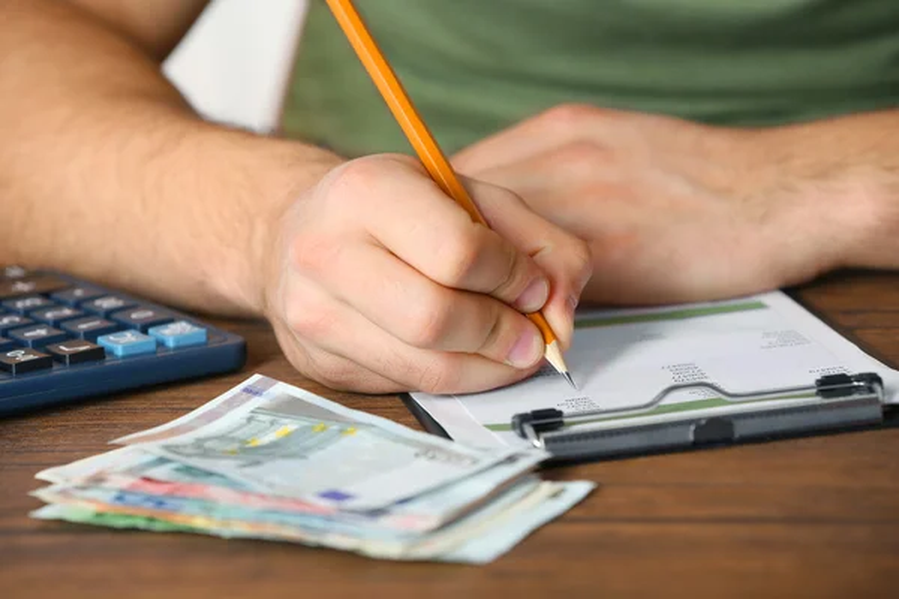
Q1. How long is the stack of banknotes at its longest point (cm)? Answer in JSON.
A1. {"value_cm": 15.5}

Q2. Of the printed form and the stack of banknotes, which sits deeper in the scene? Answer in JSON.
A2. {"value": "printed form"}

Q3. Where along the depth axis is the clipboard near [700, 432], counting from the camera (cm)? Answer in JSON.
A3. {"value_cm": 55.7}

